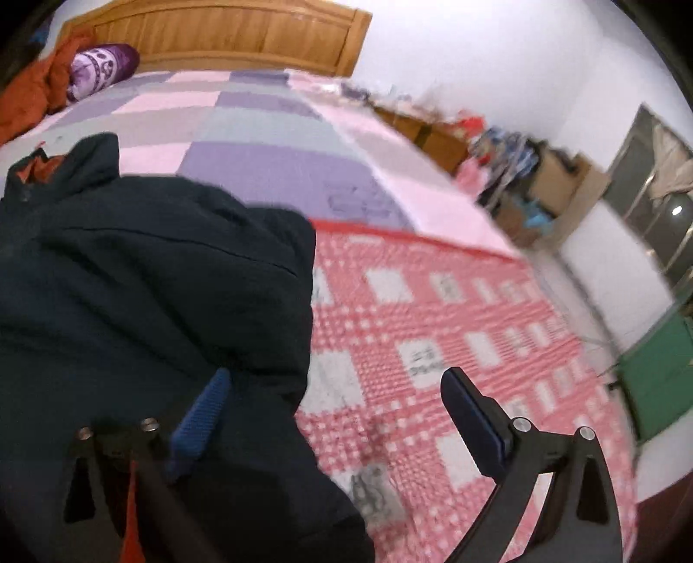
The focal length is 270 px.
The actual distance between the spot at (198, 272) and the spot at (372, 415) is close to 13 centimetres.
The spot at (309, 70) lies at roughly 114 centimetres from the camera.
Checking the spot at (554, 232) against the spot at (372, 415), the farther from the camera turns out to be the spot at (554, 232).
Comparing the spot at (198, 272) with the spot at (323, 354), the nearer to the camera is the spot at (198, 272).
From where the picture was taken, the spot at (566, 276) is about 218 centimetres away.
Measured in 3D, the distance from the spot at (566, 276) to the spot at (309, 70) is 312 centimetres.
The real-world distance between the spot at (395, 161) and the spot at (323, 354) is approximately 54 centimetres.
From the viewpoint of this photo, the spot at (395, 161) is 55 centimetres away.
